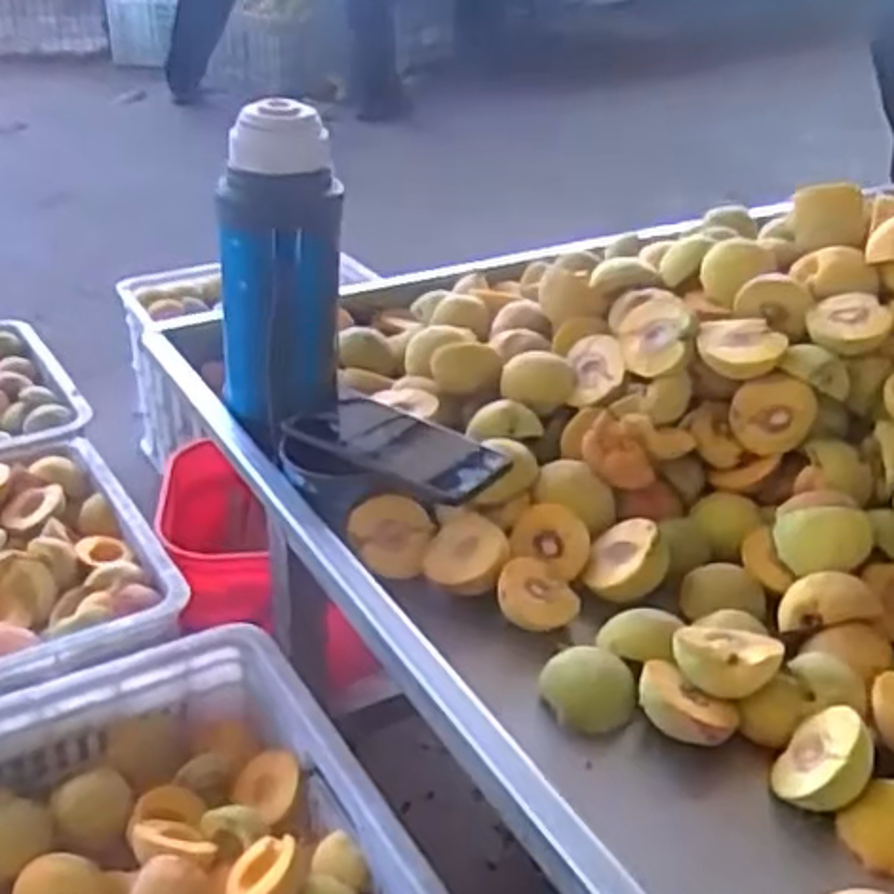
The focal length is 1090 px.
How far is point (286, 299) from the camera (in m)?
0.80
